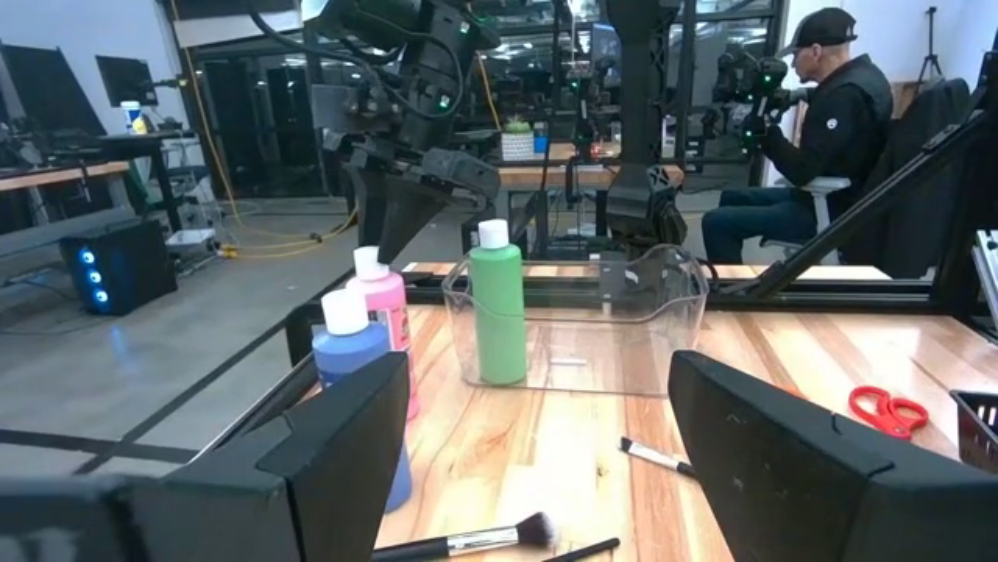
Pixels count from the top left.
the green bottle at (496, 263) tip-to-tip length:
166 millimetres
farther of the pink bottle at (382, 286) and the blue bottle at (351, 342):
the pink bottle
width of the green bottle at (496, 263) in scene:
45 millimetres
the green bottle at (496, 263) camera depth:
463 millimetres
